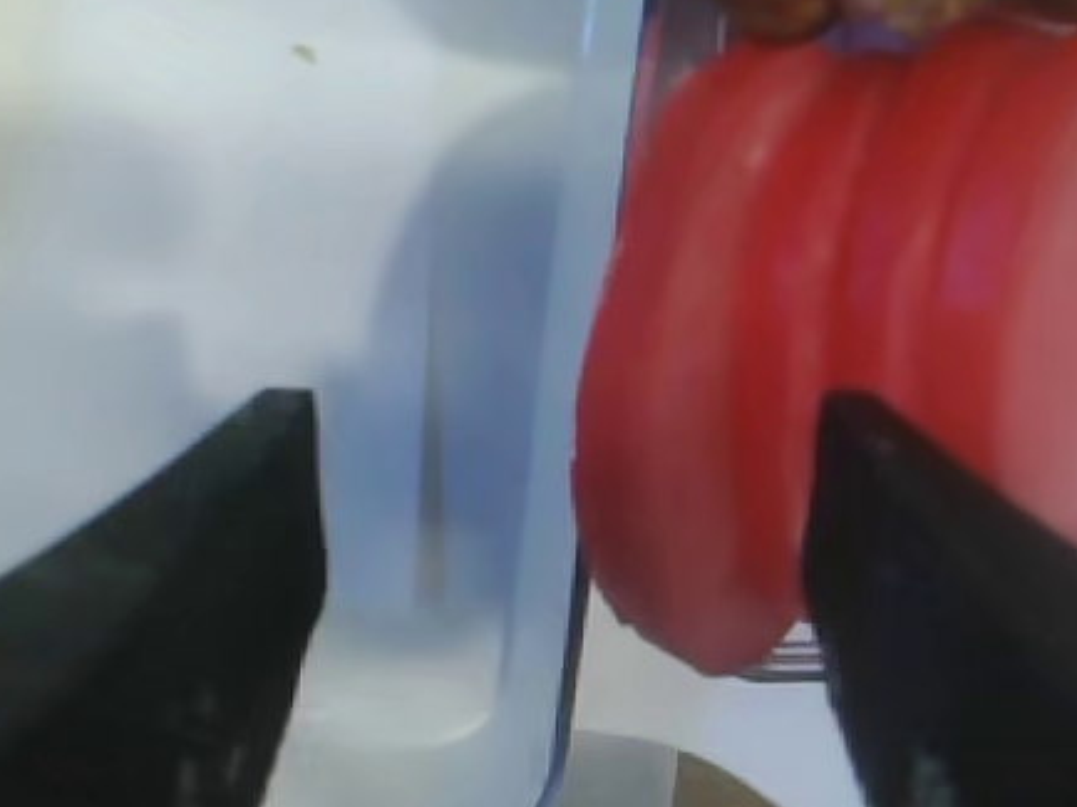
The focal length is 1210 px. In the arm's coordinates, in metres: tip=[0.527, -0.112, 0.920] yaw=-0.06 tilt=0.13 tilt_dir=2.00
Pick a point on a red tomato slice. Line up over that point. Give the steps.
Red tomato slice: pixel (681, 557)
Spot straight below the gripper: (569, 445)
Offset right in the image ~ 0.013 m
Offset up in the image ~ -0.014 m
Image right, in the arm's axes = (cos(yaw), sin(yaw)) = (cos(-0.06), sin(-0.06)) = (0.998, -0.060)
Image up, in the arm's axes = (-sin(yaw), cos(yaw)) = (0.060, 0.998)
Move = offset right * image right + offset up * image up = 0.013 * (0.998, -0.060) + (-0.014) * (0.060, 0.998) = (0.012, -0.015) m
Target = tip + move = (0.527, -0.112) + (0.012, -0.015) = (0.539, -0.127) m
Distance to move = sqrt(0.012**2 + (-0.015)**2) = 0.019 m
Already lined up (within 0.02 m)? 0.019 < 0.02, so yes
